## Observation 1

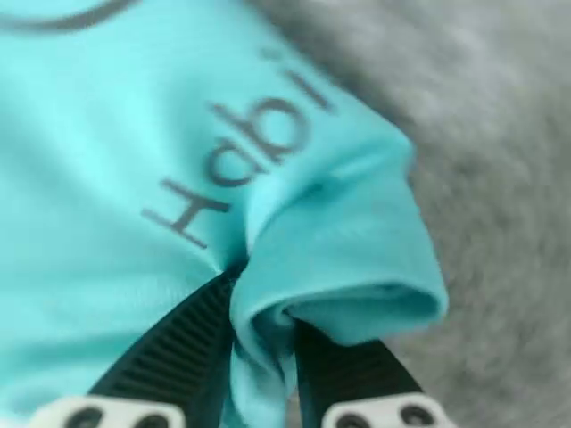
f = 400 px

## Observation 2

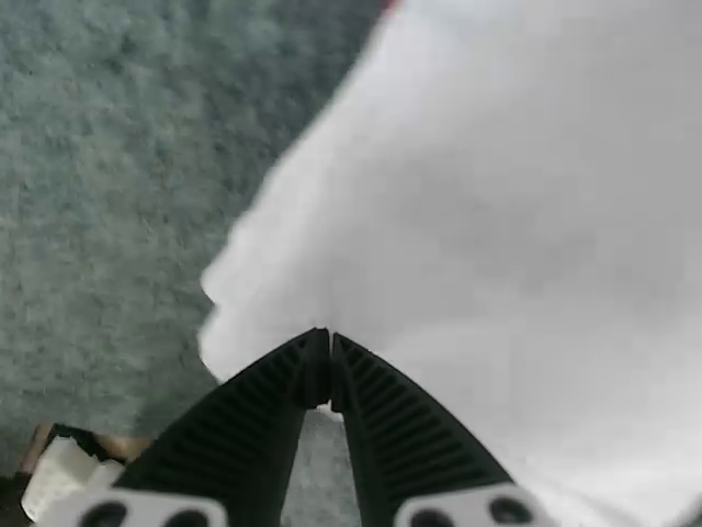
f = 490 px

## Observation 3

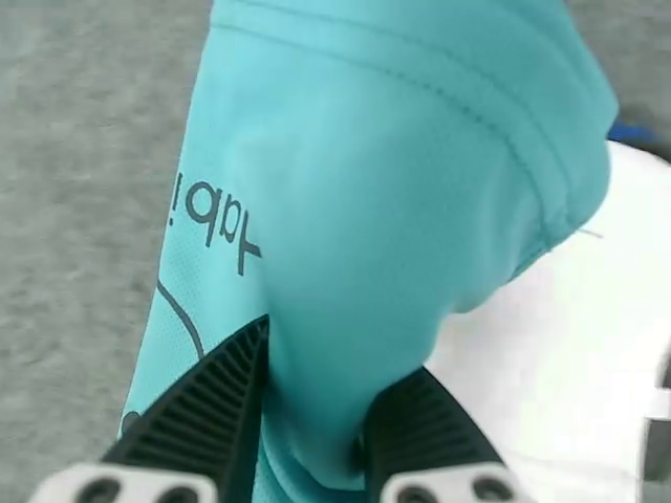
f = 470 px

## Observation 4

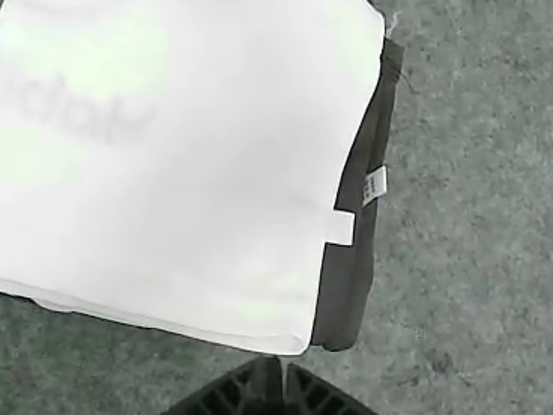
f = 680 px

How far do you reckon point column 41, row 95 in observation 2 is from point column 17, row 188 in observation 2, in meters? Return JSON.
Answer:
{"estimate_m": 0.040}
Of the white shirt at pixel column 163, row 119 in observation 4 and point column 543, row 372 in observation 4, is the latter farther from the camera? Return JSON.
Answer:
{"estimate": true}
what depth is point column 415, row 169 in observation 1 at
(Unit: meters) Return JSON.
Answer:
{"estimate_m": 0.099}
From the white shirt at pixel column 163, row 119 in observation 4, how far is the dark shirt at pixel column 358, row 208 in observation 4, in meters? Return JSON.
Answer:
{"estimate_m": 0.087}
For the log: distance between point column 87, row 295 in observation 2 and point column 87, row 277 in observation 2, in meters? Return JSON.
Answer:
{"estimate_m": 0.010}
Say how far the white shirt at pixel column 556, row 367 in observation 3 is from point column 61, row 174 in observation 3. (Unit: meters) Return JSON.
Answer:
{"estimate_m": 0.289}
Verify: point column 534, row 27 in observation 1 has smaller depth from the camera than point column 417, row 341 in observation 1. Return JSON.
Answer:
{"estimate": true}
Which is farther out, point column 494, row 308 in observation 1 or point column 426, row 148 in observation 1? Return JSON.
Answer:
{"estimate": "point column 494, row 308 in observation 1"}
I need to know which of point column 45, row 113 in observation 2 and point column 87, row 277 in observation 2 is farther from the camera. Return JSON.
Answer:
{"estimate": "point column 87, row 277 in observation 2"}
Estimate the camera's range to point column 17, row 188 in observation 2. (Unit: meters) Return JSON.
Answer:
{"estimate_m": 0.187}
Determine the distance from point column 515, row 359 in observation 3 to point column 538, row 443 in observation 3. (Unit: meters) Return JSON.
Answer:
{"estimate_m": 0.039}
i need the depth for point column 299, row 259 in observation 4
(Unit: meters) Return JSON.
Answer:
{"estimate_m": 0.271}
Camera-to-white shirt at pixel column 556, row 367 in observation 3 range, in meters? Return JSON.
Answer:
{"estimate_m": 0.214}
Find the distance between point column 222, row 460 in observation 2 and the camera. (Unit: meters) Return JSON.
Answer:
{"estimate_m": 0.086}
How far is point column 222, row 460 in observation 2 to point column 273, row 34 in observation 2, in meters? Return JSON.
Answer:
{"estimate_m": 0.124}
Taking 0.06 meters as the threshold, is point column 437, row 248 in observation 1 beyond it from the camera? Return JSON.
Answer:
{"estimate": true}
